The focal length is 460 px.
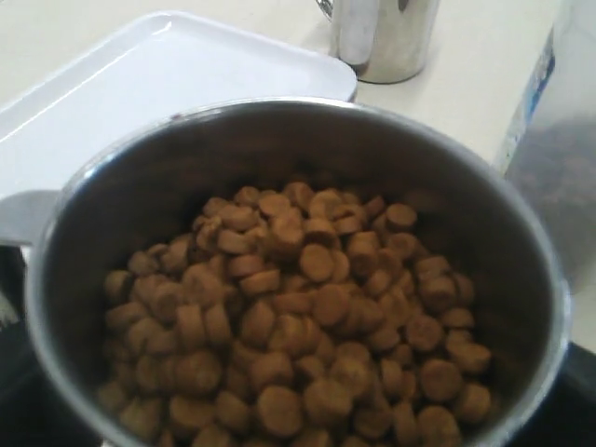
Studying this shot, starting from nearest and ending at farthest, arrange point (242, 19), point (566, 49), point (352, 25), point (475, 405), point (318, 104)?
point (475, 405), point (318, 104), point (566, 49), point (352, 25), point (242, 19)

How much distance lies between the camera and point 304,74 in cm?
34.7

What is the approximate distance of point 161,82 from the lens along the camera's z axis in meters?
0.339

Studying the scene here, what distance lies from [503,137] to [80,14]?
0.358 meters

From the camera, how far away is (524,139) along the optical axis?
0.192 metres

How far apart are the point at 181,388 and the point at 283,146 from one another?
6.0cm

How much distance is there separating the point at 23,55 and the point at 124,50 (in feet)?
0.251

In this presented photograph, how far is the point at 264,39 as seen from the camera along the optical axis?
0.362 m

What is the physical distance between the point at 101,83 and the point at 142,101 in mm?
39

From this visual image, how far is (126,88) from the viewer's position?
0.334 metres

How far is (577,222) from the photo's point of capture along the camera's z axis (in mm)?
198

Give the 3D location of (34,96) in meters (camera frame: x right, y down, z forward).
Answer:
(-0.179, -0.073, 0.317)

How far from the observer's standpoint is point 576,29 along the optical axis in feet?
0.537

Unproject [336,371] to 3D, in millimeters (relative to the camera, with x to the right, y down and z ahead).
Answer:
(6, 26, 70)

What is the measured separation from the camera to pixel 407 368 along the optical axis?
7.6cm

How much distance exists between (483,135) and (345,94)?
0.099 metres

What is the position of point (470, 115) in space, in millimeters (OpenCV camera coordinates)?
(125, -62, 329)

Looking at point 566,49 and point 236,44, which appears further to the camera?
point 236,44

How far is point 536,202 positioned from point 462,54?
217mm

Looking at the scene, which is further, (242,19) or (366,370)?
(242,19)

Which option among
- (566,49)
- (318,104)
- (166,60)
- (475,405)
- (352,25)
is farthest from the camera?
(166,60)

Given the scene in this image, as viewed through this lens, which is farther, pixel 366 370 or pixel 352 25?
pixel 352 25

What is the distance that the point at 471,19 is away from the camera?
416 millimetres
